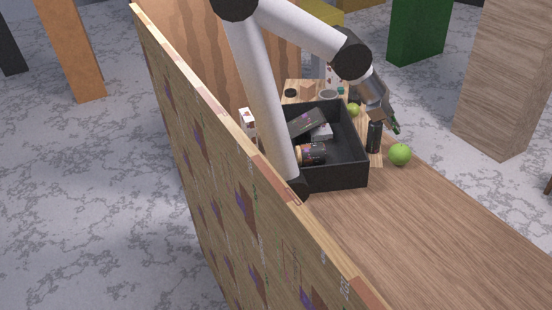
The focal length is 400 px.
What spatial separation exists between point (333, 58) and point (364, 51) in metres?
0.072

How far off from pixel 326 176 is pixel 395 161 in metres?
0.282

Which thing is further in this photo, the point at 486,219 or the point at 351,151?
the point at 351,151

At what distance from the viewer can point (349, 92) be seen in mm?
1755

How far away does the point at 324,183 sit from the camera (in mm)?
1367

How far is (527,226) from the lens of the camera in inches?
78.62

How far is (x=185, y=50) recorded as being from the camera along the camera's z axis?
175.6 centimetres

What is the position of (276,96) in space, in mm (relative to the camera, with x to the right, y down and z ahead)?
(2, -137, 947)

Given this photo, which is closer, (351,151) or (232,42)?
(232,42)

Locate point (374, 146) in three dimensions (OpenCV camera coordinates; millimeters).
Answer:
(367, -33, 1504)

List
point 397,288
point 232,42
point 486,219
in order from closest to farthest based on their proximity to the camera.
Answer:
point 232,42, point 397,288, point 486,219

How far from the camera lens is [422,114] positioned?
9.146ft

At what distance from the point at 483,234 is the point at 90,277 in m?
1.708

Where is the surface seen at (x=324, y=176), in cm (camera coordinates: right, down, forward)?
(16.2, 7.3, 134.7)

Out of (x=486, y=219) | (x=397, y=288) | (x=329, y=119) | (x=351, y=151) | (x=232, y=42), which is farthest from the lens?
(x=329, y=119)

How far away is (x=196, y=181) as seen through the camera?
1275 millimetres

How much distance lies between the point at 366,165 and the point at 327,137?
0.306 metres

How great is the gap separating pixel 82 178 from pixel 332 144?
66.45 inches

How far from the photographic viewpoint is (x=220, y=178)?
0.904 meters

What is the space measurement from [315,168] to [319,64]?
172.6 centimetres

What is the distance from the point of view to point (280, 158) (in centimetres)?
104.9

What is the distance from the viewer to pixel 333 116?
1.677 meters
